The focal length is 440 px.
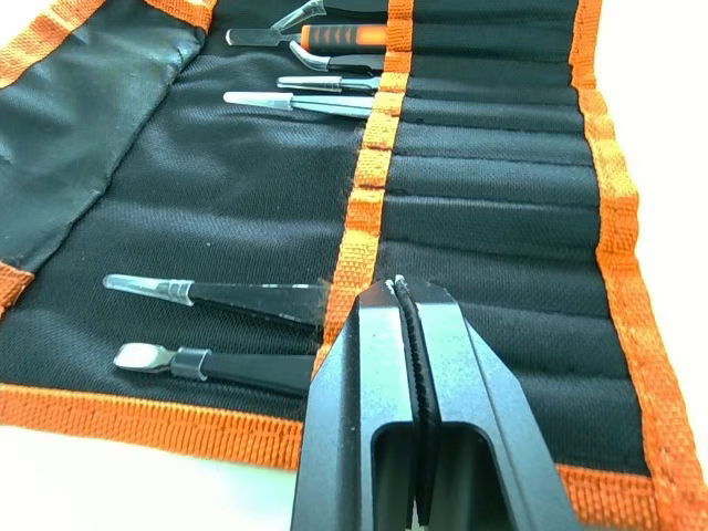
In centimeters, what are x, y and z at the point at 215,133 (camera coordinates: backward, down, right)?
(-15.1, -4.6, -4.8)

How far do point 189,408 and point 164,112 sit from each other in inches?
4.43

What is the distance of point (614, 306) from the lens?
0.11 meters

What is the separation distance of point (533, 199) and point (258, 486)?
99 millimetres

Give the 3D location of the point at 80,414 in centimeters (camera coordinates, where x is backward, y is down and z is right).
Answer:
(-9.7, 3.4, -6.2)

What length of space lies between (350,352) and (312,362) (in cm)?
3.2

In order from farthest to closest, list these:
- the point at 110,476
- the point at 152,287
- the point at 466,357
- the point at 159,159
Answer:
the point at 159,159
the point at 152,287
the point at 110,476
the point at 466,357

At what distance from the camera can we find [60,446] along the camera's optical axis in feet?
0.31

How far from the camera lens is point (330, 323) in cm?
10.4

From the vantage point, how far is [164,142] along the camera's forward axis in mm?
149

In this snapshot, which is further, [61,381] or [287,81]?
[287,81]

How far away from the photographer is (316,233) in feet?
0.40

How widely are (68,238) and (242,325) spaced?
62mm

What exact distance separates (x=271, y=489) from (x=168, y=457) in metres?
0.02

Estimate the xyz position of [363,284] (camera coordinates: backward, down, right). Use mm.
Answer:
(-111, 5, 2)

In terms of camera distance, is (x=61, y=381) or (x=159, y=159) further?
(x=159, y=159)

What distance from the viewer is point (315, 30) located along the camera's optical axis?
0.17m

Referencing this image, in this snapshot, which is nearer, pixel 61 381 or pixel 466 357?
pixel 466 357

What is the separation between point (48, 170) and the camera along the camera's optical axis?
0.13m

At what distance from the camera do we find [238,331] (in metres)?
0.11

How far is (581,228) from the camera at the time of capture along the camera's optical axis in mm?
115

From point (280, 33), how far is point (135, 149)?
8.1cm

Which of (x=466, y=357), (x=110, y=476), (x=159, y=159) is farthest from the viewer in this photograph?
(x=159, y=159)
